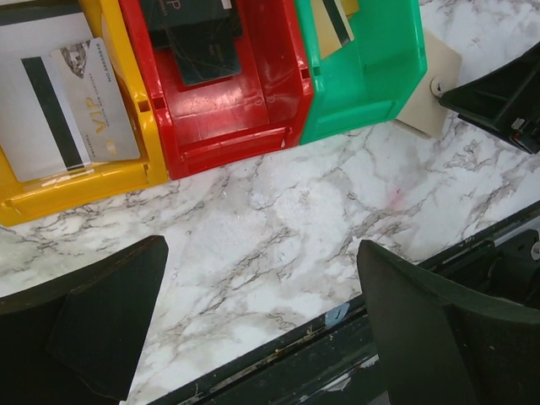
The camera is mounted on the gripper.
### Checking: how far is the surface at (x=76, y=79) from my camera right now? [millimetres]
The depth is 241 millimetres.

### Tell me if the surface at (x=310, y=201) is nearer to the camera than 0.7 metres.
yes

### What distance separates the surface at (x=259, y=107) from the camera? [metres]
I'd say 0.319 metres.

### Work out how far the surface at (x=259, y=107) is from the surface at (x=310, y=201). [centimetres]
~11.4 centimetres

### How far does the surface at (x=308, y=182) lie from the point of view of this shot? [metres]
I'd say 0.357 metres.

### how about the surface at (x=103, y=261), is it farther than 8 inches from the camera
no

